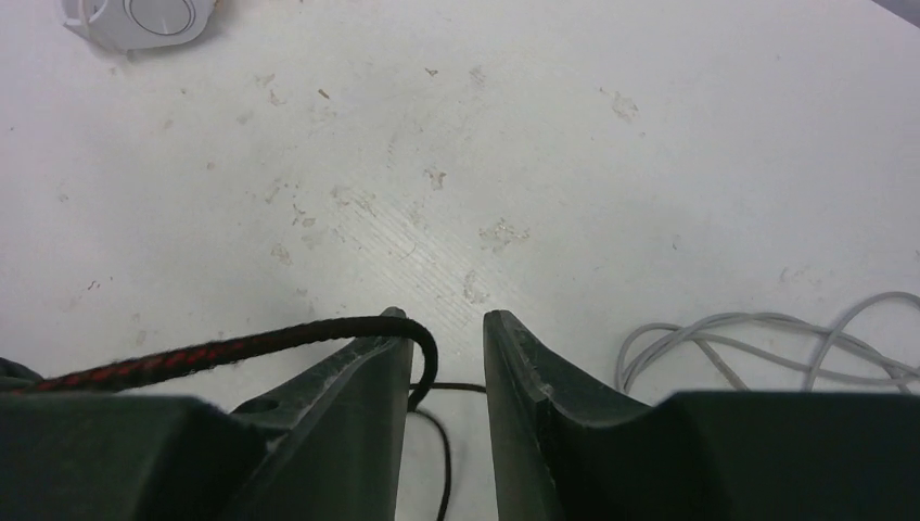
Compared with the jaws, is the small white headphones on the left or the right?
left
How far does the TCP still need to travel forward to reach the level of the small white headphones? Give it in cm. Number only.
30.1
